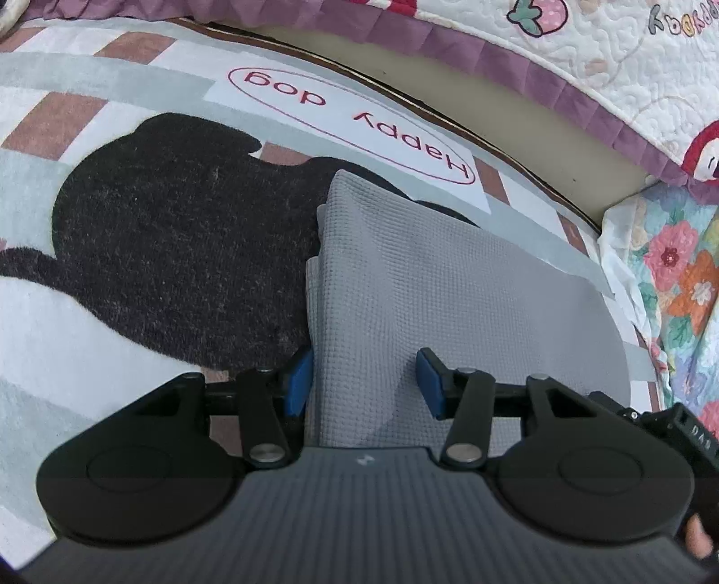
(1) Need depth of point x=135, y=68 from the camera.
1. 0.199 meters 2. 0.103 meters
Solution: 1.
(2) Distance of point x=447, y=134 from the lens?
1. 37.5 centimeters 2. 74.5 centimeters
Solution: 1.
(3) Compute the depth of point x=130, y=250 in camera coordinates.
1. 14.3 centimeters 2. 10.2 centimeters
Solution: 1.
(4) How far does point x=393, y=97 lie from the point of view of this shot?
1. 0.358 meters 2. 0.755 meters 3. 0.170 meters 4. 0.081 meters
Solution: 1.
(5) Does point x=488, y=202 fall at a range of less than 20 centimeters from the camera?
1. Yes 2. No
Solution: 2.
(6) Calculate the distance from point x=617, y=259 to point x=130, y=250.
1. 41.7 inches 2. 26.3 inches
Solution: 2.
